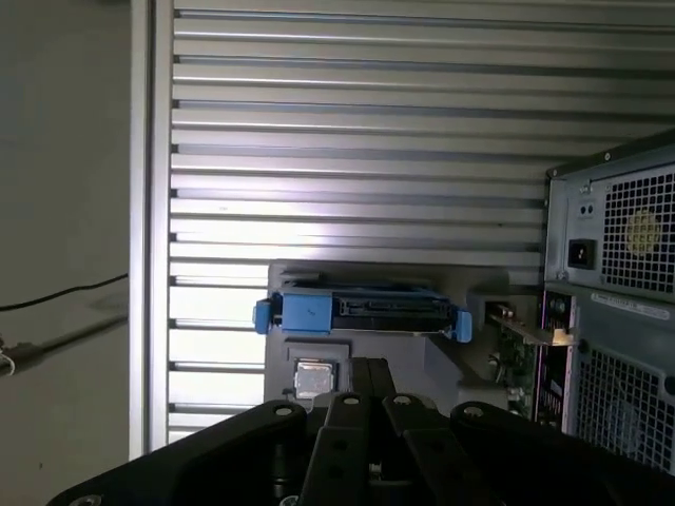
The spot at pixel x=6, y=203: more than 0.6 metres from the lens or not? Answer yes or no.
Yes.

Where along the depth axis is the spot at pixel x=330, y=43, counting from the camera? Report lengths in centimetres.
Around 36.6 centimetres.

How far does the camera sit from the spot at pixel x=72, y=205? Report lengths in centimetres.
Around 116.6 centimetres.

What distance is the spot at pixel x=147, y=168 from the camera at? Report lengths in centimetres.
Around 37.1 centimetres.

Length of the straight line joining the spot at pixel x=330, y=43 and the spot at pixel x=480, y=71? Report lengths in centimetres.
Around 13.5 centimetres.

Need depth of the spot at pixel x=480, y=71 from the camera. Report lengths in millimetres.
Around 368 millimetres.

